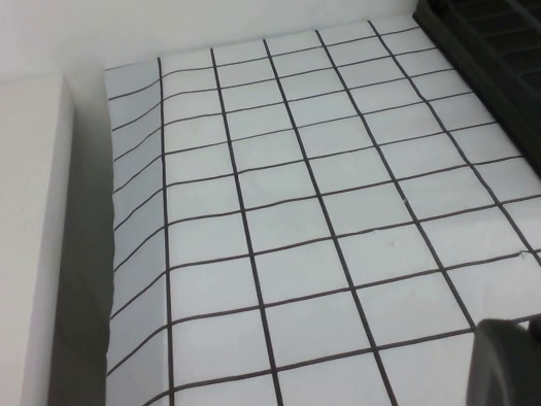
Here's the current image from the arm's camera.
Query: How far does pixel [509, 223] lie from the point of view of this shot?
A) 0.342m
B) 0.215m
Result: A)
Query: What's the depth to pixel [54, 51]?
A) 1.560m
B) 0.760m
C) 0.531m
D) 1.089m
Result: C)
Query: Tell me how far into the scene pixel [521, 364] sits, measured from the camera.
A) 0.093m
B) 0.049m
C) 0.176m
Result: A)
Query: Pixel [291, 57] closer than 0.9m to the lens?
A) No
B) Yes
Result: B)
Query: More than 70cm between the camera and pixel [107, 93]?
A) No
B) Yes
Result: A)
